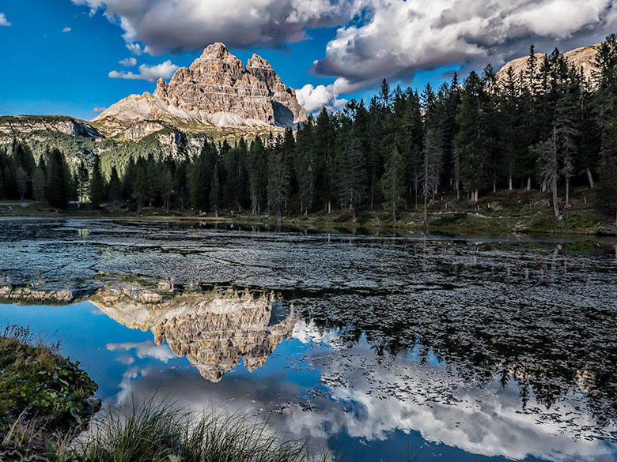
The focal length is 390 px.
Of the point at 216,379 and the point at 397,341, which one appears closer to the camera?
the point at 216,379

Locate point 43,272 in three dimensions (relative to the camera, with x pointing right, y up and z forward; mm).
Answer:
(-15234, -2419, 22101)

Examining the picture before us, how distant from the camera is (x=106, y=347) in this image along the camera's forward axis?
11.2 meters

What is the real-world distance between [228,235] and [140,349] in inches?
1647

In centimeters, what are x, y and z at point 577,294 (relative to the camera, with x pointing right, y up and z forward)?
(1232, -290, 1827)

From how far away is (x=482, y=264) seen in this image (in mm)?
27243

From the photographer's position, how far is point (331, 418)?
752 cm

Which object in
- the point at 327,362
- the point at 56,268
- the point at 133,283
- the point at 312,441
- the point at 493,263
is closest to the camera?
the point at 312,441

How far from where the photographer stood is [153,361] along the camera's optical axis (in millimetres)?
10257

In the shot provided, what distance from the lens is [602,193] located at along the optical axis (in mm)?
52175

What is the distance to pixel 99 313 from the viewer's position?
14.6 m

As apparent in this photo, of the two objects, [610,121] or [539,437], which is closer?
[539,437]

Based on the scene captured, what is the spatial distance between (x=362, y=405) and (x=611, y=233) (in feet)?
185

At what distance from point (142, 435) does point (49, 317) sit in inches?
433

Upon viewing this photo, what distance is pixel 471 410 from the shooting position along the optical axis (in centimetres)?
793

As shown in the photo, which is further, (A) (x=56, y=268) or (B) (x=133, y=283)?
(A) (x=56, y=268)

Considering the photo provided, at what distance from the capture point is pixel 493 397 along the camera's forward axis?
844cm

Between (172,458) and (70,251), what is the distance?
1275 inches

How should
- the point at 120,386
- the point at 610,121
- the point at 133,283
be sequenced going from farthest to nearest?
the point at 610,121 → the point at 133,283 → the point at 120,386

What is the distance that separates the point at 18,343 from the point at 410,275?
1901cm

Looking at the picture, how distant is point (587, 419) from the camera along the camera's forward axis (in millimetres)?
7584

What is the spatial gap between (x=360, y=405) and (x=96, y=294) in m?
14.1

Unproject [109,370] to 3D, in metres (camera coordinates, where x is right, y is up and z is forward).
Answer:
(-4.98, -3.50, 9.66)
